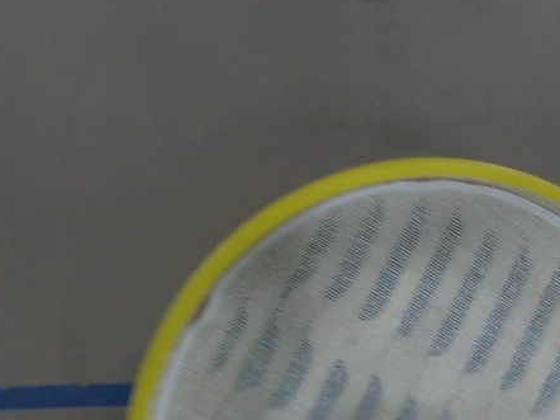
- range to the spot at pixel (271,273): 22.8 centimetres
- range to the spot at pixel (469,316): 23.1 centimetres
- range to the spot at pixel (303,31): 28.2 centimetres
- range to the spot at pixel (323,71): 28.1 centimetres
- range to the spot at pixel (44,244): 28.2 centimetres
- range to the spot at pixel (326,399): 22.9 centimetres
